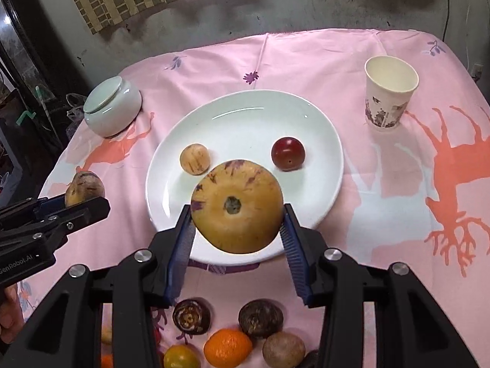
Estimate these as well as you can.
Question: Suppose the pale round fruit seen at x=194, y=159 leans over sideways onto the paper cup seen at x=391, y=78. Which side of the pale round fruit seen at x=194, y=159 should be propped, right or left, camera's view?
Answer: Right

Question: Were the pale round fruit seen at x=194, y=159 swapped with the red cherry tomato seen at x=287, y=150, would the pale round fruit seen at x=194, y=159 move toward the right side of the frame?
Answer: Yes

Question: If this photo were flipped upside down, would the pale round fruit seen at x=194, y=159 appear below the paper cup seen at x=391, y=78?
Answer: No

